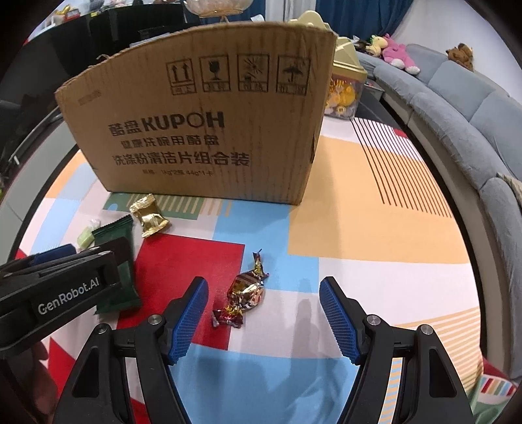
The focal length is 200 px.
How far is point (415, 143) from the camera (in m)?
0.918
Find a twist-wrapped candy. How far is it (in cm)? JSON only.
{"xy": [245, 293], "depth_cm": 12.6}
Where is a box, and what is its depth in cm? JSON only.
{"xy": [214, 111], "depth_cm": 10.9}
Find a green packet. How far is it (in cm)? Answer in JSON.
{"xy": [126, 299], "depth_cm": 12.6}
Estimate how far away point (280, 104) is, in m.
0.102
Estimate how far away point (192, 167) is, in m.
0.155
